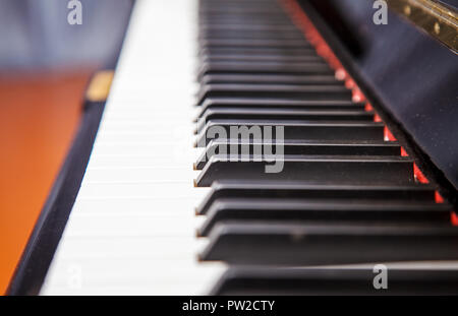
Question: what depth is the black piano key at pixel 322,212 at
[A] 50 millimetres
[B] 313 millimetres
[C] 92 millimetres
[D] 170 millimetres
Answer: B

Question: Measure longest side of the black piano key at pixel 322,212.
[A] 50 millimetres
[B] 92 millimetres
Answer: B

